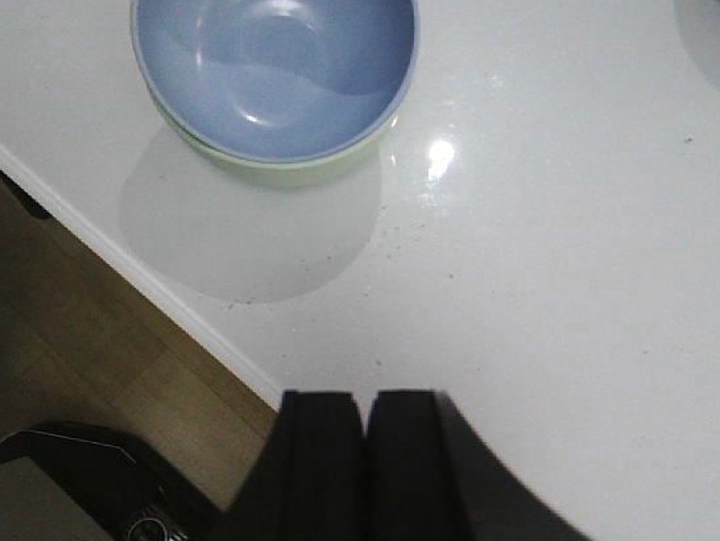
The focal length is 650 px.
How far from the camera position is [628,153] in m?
0.38

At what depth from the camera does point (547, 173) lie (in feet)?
1.22

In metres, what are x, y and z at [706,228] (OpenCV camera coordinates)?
(0.191, -0.023, 0.364)

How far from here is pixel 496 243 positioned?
1.162 ft

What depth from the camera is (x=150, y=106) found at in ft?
1.23

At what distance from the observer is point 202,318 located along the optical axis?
330 millimetres

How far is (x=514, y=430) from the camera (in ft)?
1.04

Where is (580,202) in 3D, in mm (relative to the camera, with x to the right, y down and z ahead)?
(124, -38, 366)

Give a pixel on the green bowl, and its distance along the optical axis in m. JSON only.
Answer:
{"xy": [293, 166], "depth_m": 0.299}

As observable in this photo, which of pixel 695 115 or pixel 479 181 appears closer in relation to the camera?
pixel 479 181

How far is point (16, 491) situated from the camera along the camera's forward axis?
78.1cm

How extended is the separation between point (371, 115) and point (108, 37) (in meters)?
0.18

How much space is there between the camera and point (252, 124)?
1.166 feet

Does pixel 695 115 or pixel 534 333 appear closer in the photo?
pixel 534 333

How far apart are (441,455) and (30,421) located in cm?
121.1

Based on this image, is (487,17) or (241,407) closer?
(487,17)

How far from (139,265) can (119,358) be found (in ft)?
2.99

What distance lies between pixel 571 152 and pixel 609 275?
0.251ft
